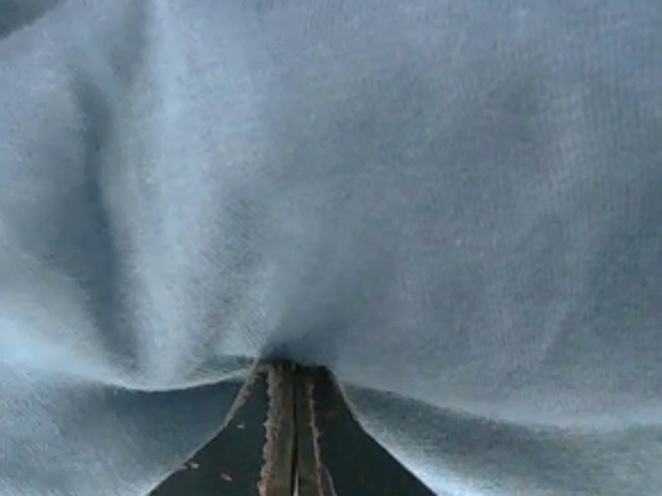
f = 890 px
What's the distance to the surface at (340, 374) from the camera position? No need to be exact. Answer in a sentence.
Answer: In camera coordinates, the surface at (340, 374) has a depth of 5 inches.
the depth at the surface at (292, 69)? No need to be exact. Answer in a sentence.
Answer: The surface at (292, 69) lies at roughly 4 inches from the camera.
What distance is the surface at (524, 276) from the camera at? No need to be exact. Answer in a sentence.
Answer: The distance from the camera to the surface at (524, 276) is 5 inches.
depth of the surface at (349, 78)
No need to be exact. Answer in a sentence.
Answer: From the viewpoint of this photo, the surface at (349, 78) is 4 inches away.
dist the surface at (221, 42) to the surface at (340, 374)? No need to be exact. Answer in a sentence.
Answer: As the crow flies, the surface at (221, 42) to the surface at (340, 374) is 2 inches.
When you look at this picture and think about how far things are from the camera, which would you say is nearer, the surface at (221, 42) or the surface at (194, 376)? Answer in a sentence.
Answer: Checking the surface at (221, 42) against the surface at (194, 376), the one with less depth is the surface at (221, 42).
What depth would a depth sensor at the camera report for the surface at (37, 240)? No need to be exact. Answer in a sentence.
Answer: From the viewpoint of this photo, the surface at (37, 240) is 5 inches away.
